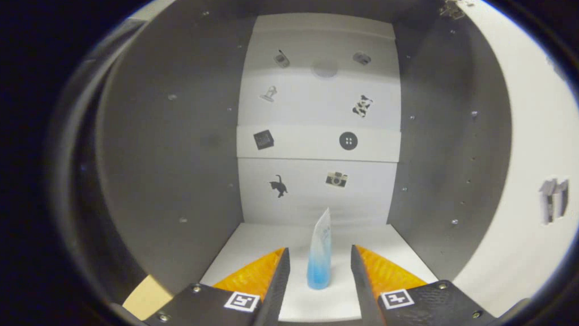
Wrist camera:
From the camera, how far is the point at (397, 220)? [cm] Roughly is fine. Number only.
32
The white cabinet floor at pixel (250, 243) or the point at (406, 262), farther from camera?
white cabinet floor at pixel (250, 243)
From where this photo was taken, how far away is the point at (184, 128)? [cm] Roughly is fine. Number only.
20
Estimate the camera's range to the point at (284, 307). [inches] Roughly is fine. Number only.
6
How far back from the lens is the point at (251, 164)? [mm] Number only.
378
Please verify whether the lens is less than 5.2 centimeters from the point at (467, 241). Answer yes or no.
no
